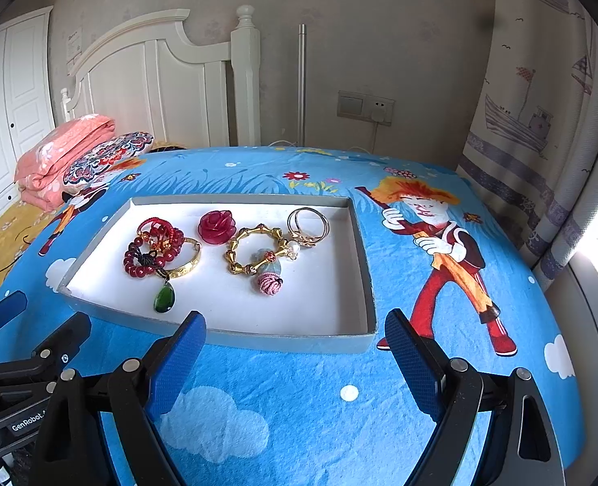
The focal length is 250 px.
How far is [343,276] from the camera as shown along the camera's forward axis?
229 mm

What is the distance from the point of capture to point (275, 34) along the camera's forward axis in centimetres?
59.8

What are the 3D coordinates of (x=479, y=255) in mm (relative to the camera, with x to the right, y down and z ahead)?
(232, 14, 261)

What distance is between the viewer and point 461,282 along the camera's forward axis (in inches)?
8.89

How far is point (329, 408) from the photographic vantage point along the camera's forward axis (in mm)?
140

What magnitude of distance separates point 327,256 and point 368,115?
64.1 centimetres

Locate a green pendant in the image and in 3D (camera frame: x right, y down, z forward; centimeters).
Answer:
(164, 299), at (-11.9, 5.0, 19.4)

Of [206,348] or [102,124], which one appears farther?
[102,124]

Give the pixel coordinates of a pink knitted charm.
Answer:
(269, 284)

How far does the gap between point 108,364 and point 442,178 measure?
1.908 feet

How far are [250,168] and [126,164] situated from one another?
325 millimetres

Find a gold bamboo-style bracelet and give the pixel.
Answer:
(260, 250)

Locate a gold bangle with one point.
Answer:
(191,262)

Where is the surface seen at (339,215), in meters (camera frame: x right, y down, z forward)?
(0.048, -0.032, 0.289)

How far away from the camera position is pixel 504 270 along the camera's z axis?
0.238m

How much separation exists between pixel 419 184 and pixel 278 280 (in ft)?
1.081

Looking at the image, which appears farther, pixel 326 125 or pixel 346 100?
pixel 326 125

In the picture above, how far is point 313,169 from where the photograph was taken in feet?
1.375

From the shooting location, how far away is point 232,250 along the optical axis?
0.810 feet

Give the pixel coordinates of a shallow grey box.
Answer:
(370, 289)

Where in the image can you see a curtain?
(538, 122)

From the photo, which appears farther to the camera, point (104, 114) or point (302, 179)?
point (104, 114)

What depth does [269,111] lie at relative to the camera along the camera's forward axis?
77.9cm
